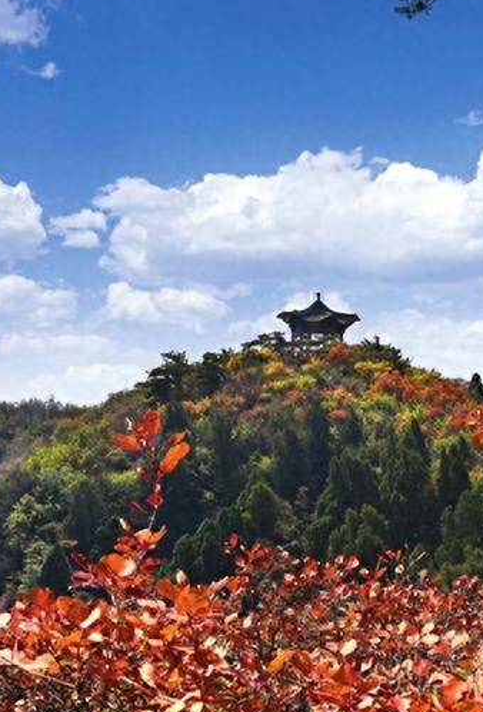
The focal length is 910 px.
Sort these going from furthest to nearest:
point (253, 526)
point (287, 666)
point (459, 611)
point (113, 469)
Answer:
point (113, 469) → point (253, 526) → point (459, 611) → point (287, 666)

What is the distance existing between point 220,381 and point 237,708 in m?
55.8

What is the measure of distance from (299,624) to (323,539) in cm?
2860

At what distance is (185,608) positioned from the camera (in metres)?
2.57

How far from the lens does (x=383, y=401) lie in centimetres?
4985

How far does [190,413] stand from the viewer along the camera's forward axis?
55441mm

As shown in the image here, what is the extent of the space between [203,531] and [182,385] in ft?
72.4

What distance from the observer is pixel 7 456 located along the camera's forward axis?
8005cm

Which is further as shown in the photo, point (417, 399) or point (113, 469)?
point (113, 469)

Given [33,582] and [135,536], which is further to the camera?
[33,582]

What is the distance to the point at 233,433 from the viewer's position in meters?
52.2

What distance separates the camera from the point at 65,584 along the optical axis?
43980 millimetres

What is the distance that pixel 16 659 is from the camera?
282 cm

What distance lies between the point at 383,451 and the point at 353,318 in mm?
26090

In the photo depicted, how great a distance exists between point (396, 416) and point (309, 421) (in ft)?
15.9

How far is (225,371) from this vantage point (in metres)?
59.3

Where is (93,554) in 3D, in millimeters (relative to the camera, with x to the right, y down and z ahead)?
(-7245, 9784, 44799)

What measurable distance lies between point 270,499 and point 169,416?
13000 millimetres

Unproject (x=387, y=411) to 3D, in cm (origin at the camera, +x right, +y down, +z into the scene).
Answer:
(798, 303, 4899)

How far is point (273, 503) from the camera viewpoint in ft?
133

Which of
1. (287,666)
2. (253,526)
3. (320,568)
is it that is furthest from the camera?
(253,526)

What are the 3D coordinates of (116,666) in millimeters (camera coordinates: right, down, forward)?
(-375, 935, 2704)

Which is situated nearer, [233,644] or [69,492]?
[233,644]
